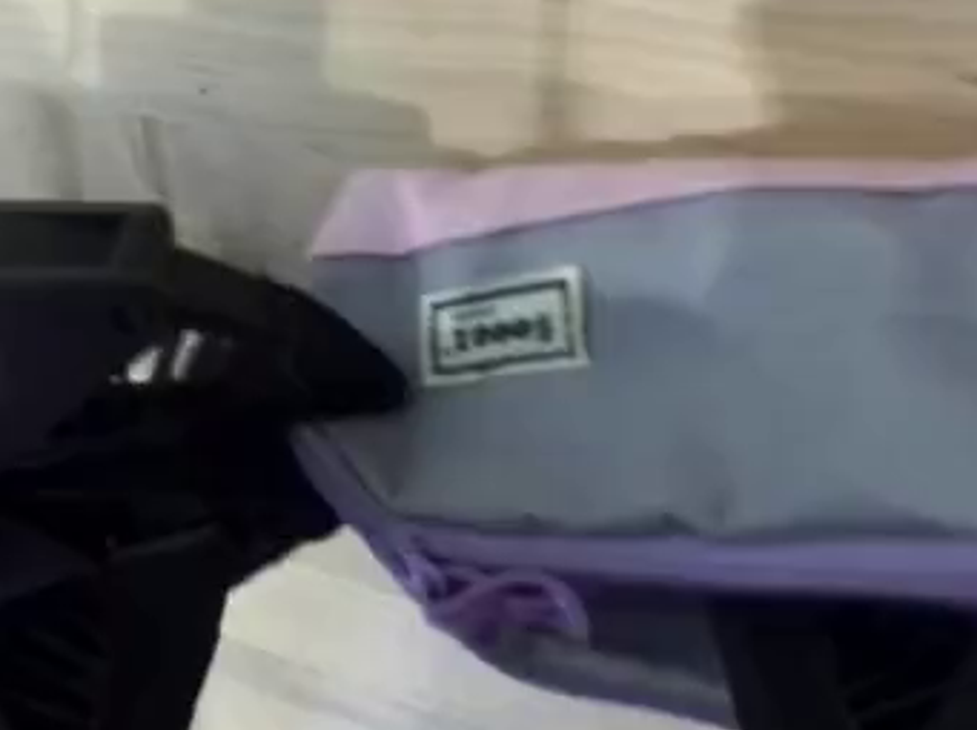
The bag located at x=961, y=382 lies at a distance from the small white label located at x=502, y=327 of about 0.09 m.
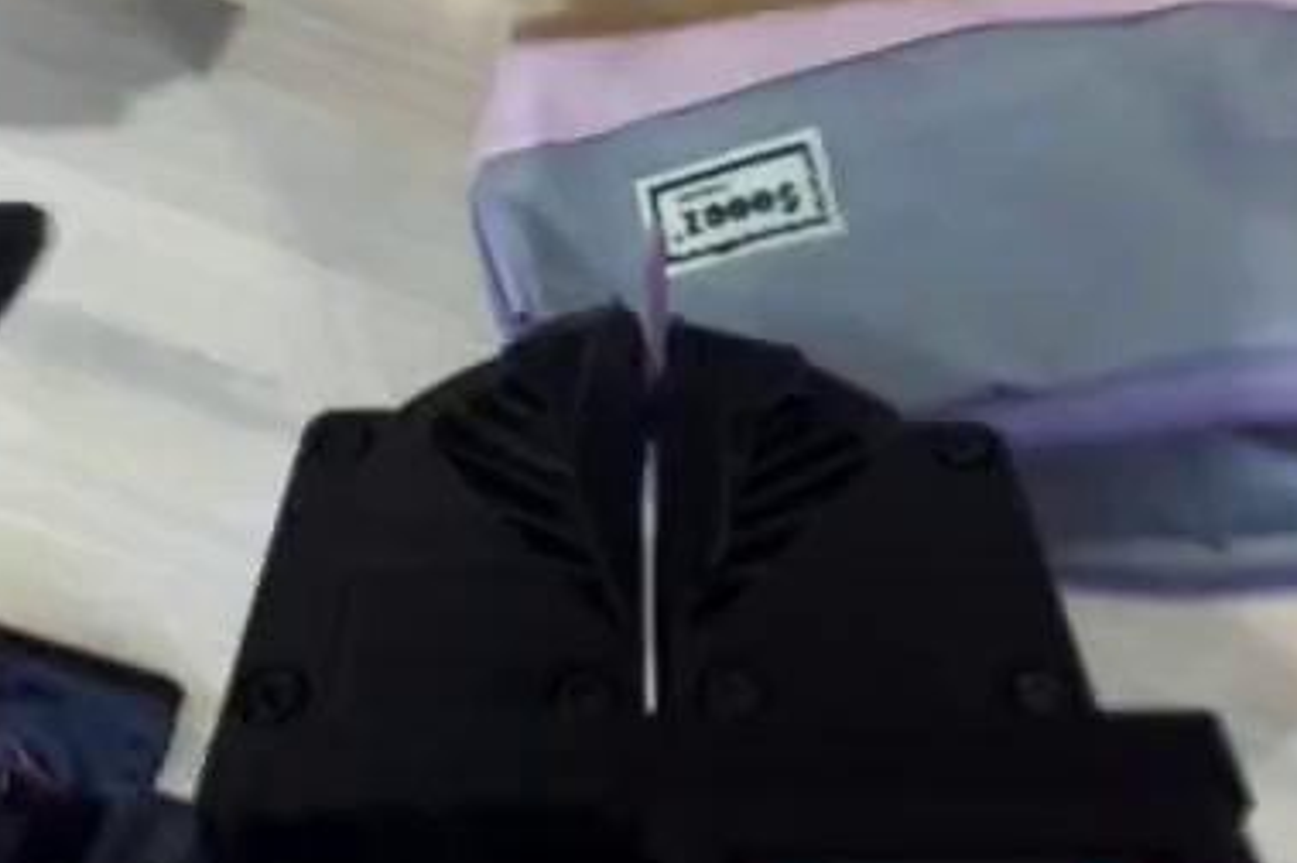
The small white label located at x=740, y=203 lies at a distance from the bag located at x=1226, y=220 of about 0.09 m.
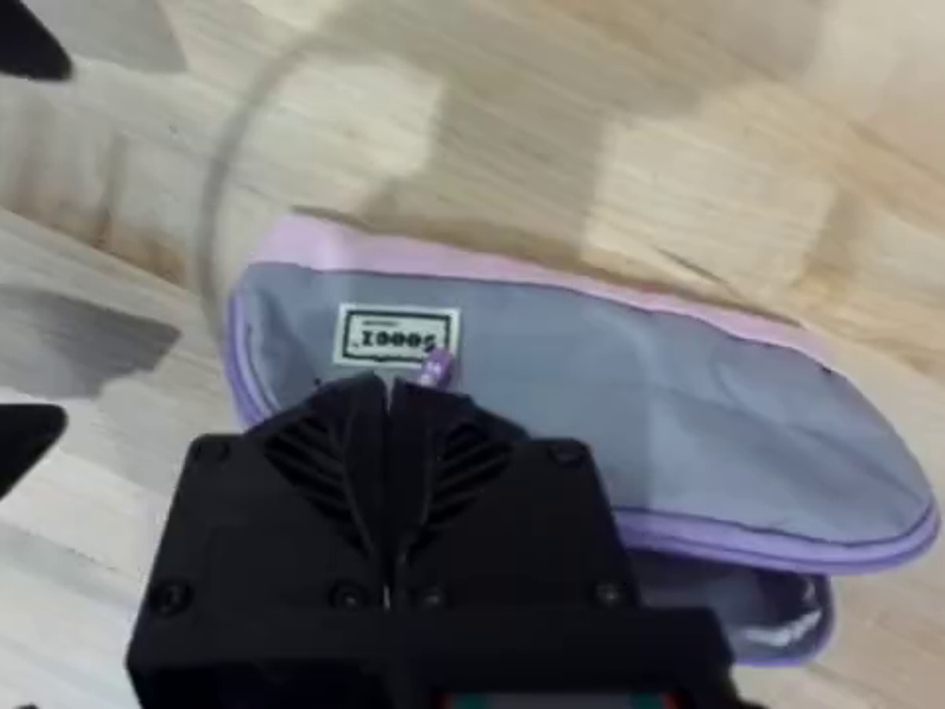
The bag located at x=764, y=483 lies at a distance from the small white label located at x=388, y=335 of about 0.12 m.
